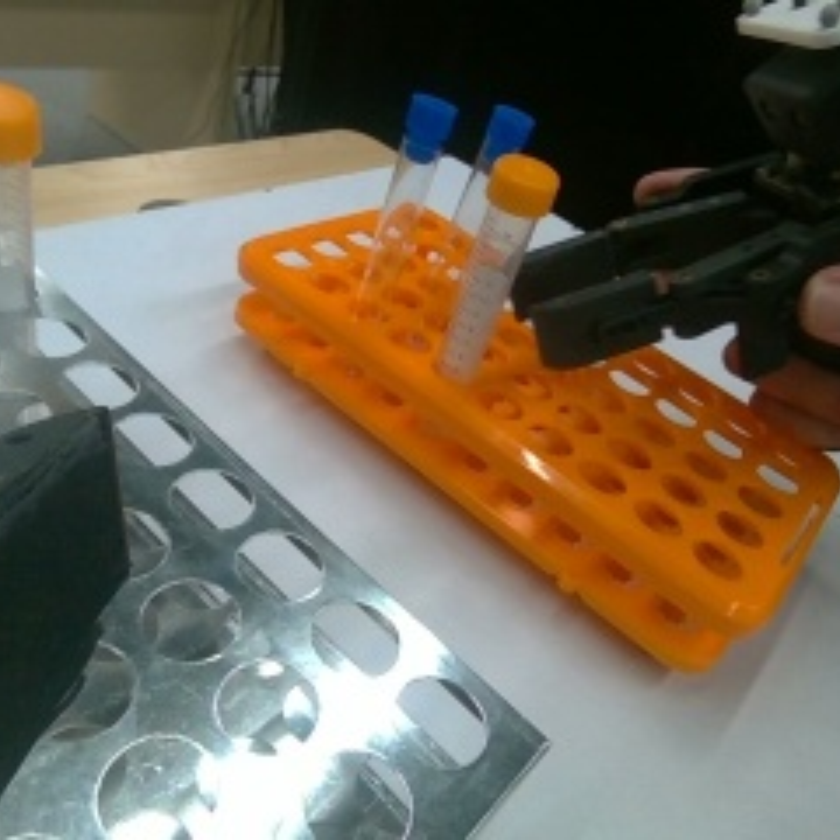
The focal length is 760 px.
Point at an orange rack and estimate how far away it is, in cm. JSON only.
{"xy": [649, 495], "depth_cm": 25.9}
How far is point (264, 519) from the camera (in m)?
0.17
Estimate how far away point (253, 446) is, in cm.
29.9
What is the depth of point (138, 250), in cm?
38.3
